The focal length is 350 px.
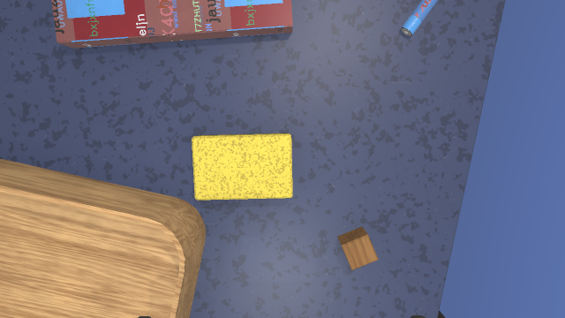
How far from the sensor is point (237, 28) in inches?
14.07

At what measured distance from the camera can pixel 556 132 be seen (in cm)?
60.5

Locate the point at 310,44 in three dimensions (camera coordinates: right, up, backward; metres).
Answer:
(0.031, 0.128, -0.386)

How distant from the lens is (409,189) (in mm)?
403

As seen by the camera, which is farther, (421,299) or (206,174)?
(421,299)

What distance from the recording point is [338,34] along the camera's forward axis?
38.4 cm

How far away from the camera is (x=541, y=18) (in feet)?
2.250

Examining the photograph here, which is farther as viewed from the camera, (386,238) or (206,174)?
(386,238)

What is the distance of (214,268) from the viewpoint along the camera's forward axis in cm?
41.5

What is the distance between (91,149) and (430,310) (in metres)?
0.446

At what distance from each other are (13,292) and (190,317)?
214mm

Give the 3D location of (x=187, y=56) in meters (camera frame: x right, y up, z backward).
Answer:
(-0.107, 0.115, -0.388)

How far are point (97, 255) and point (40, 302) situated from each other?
9.4 cm

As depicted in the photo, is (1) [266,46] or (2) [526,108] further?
(2) [526,108]

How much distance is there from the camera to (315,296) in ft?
1.371

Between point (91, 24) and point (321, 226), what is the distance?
13.07 inches

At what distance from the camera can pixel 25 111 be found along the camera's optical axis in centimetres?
39.6
